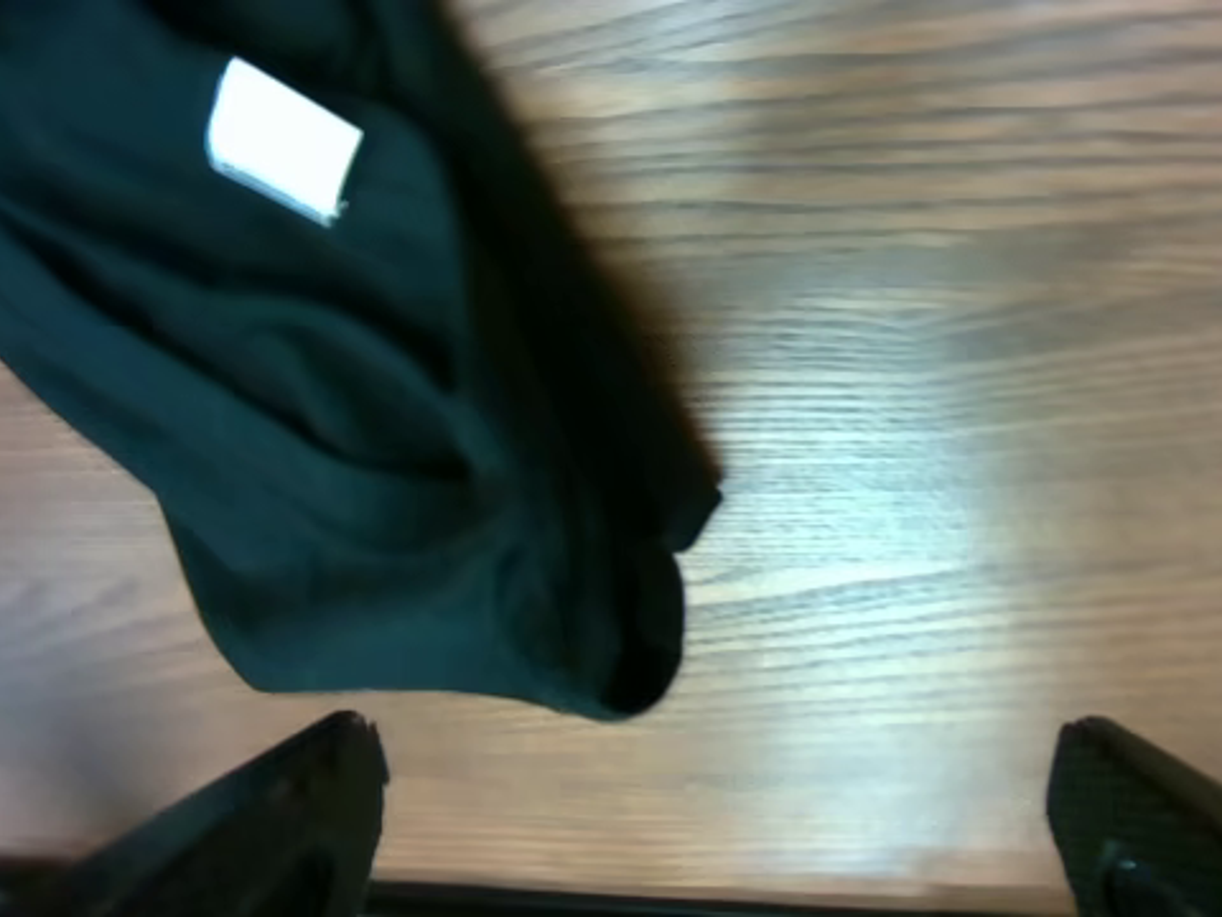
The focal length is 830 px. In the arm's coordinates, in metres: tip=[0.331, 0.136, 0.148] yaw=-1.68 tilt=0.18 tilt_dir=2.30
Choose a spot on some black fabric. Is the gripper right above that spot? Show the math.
Black fabric: at (375, 403)
Going straight down, the gripper lands at: (788, 279)
Offset right in the picture ~ -0.115 m
Offset up in the picture ~ -0.034 m
Picture right, in the arm's axes = (cos(yaw), sin(yaw)) = (cos(-1.68), sin(-1.68)) = (-0.109, -0.994)
Picture up, in the arm's axes = (-sin(yaw), cos(yaw)) = (0.994, -0.109)
Move = offset right * picture right + offset up * picture up = -0.115 * (-0.109, -0.994) + (-0.034) * (0.994, -0.109) = (-0.021, 0.118) m
New position = tip + move = (0.331, 0.136) + (-0.021, 0.118) = (0.310, 0.254) m
Length of the move = sqrt((-0.021)**2 + 0.118**2) = 0.120 m
Lined up (within 0.02 m)? 0.120 >= 0.02, so no
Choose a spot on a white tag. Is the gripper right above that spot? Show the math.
White tag: at (283, 143)
Going straight down, the gripper lands at: (788, 279)
Offset right in the picture ~ -0.131 m
Offset up in the picture ~ 0.035 m
Picture right, in the arm's axes = (cos(yaw), sin(yaw)) = (cos(-1.68), sin(-1.68)) = (-0.109, -0.994)
Picture up, in the arm's axes = (-sin(yaw), cos(yaw)) = (0.994, -0.109)
Move = offset right * picture right + offset up * picture up = -0.131 * (-0.109, -0.994) + 0.035 * (0.994, -0.109) = (0.049, 0.126) m
New position = tip + move = (0.331, 0.136) + (0.049, 0.126) = (0.380, 0.262) m
Length of the move = sqrt(0.049**2 + 0.126**2) = 0.135 m
Lined up (within 0.02 m)? 0.135 >= 0.02, so no
